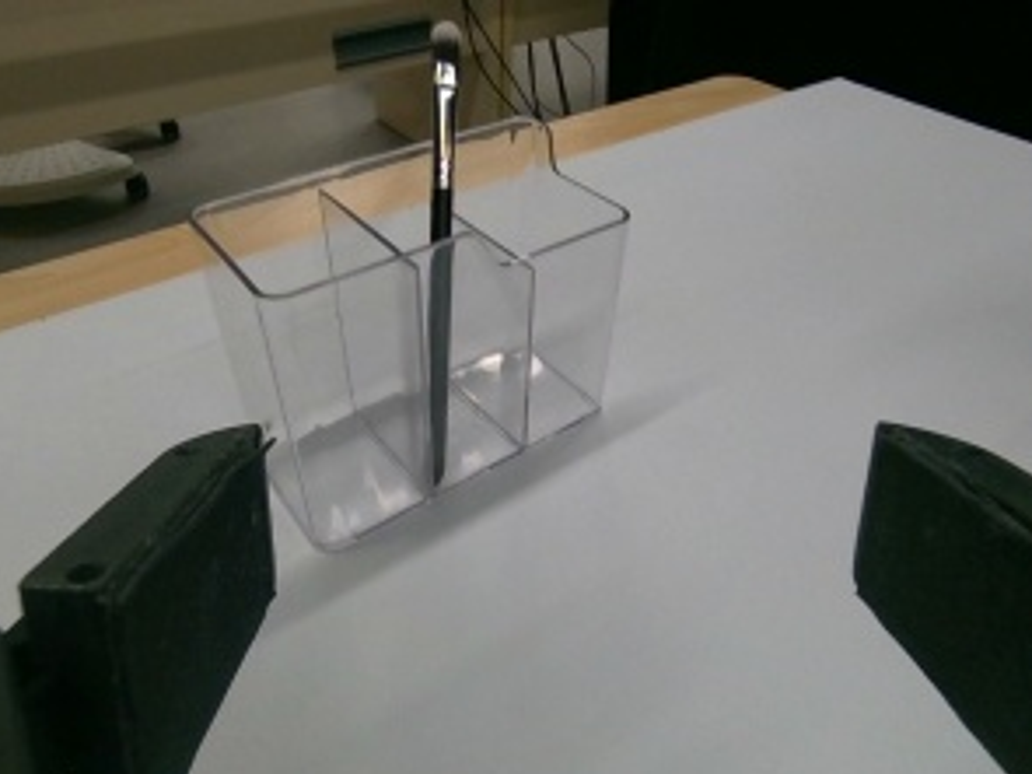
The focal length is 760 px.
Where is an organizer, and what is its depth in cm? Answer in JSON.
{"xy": [540, 271], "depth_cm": 23.6}
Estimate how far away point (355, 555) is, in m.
0.253
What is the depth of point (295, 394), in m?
0.209
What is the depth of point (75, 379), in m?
0.322
